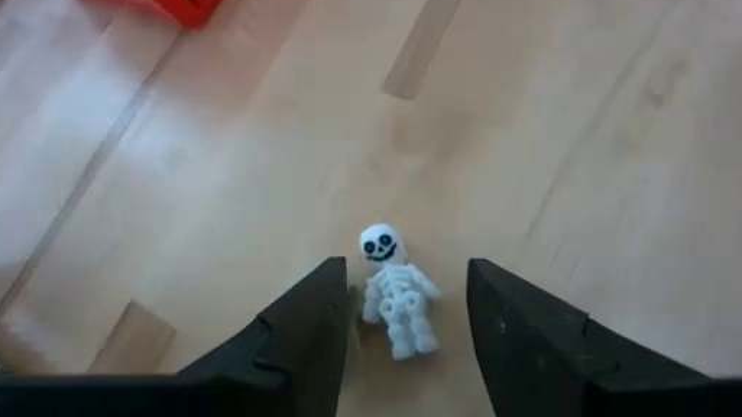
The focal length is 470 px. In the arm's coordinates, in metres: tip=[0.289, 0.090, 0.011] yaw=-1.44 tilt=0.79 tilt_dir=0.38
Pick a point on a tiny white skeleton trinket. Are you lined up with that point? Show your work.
Tiny white skeleton trinket: pixel (401, 291)
Spot straight below the gripper: (415, 287)
Error right in the image ≈ -0.003 m
Error up in the image ≈ -0.001 m
Image right, in the arm's axes = (cos(yaw), sin(yaw)) = (cos(-1.44), sin(-1.44)) = (0.130, -0.991)
Image up, in the arm's axes = (-sin(yaw), cos(yaw)) = (0.991, 0.130)
Move = error right × image right + error up × image up = -0.003 × (0.130, -0.991) + (-0.001) × (0.991, 0.130) = (-0.001, 0.003) m
New position = tip + move = (0.289, 0.090) + (-0.001, 0.003) = (0.288, 0.093) m
Distance to move = √((-0.001)² + 0.003²) = 0.003 m
Lined up (within 0.02 m)? 0.003 < 0.02, so yes
